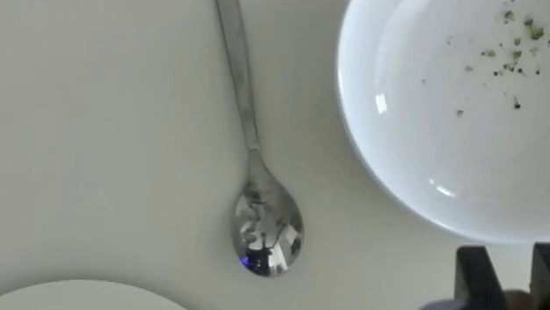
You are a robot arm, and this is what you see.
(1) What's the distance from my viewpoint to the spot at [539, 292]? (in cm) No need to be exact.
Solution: 15 cm
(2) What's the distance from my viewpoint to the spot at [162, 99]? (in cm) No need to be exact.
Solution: 39 cm
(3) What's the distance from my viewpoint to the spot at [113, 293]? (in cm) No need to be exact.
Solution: 37 cm
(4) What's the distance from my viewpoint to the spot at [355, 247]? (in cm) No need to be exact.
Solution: 37 cm
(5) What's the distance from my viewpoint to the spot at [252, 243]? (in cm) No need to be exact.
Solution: 35 cm
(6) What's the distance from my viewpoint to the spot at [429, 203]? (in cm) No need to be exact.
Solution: 33 cm
